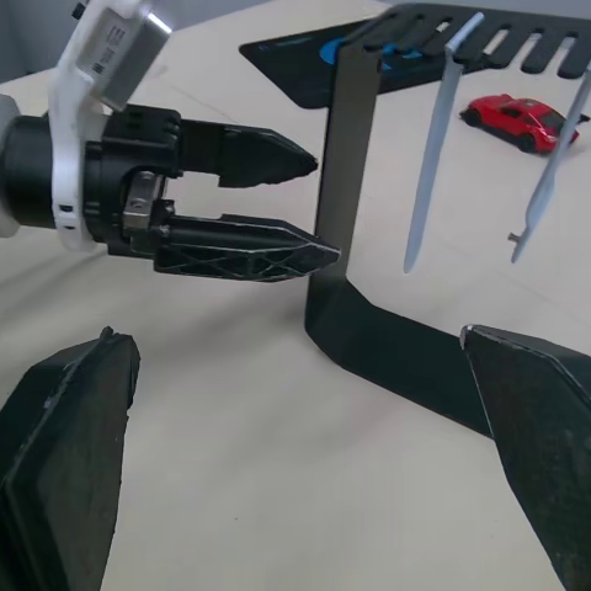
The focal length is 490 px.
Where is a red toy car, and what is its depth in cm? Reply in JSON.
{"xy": [525, 122], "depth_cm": 42.1}
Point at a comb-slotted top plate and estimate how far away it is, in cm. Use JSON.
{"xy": [410, 25], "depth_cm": 16.3}
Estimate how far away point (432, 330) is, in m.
0.286
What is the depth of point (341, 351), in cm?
27.6
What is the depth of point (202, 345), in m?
0.287
